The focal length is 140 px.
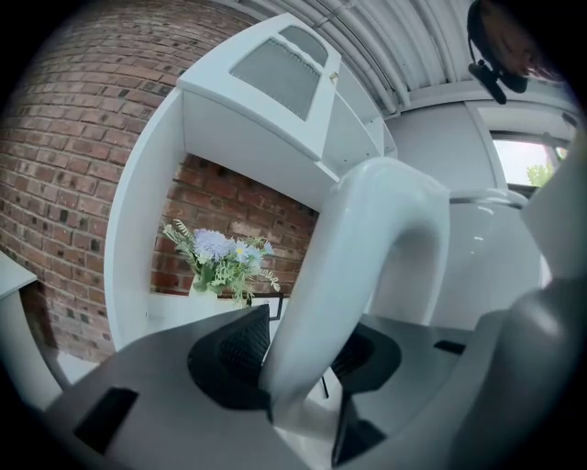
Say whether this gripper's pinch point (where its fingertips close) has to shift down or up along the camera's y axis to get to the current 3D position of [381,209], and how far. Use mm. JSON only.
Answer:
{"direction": "up", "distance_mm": 64}

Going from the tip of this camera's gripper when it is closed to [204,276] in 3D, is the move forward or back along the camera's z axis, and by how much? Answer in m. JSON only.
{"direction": "forward", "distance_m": 0.131}

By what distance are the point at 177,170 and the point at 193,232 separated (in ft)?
0.73

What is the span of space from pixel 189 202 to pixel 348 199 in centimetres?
51.8

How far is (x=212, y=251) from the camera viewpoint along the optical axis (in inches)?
9.00

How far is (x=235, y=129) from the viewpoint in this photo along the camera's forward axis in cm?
22.6

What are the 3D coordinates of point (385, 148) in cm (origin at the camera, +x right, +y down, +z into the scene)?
(67.3, -63.2, 80.2)

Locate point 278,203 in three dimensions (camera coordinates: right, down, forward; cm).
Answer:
(-6.8, -14.1, 61.2)

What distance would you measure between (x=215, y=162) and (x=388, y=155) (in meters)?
1.09

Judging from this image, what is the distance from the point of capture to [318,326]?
0.05 metres

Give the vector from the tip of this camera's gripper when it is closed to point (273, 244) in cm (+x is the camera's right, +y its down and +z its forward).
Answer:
(-9.7, -0.8, 51.1)

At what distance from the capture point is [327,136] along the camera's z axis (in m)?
0.55

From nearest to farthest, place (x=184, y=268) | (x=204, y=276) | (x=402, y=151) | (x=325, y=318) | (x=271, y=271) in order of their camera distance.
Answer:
(x=325, y=318) → (x=204, y=276) → (x=184, y=268) → (x=271, y=271) → (x=402, y=151)

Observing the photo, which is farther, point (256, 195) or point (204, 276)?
point (256, 195)

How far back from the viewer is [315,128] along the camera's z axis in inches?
10.26

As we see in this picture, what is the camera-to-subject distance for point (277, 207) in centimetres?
61.2

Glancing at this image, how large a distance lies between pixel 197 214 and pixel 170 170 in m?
0.18

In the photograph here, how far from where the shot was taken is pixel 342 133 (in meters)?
0.51

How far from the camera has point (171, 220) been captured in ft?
1.21

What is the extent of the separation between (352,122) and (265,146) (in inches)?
16.70

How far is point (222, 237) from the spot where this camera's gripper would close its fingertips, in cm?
21.4

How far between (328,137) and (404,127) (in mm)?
1320

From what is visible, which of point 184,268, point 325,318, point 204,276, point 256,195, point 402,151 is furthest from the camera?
point 402,151

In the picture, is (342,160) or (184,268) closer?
(184,268)

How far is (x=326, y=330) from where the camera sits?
1.97 inches

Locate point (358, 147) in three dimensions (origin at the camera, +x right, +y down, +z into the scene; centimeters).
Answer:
(31.0, -41.8, 56.2)

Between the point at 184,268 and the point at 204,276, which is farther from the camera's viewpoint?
the point at 184,268
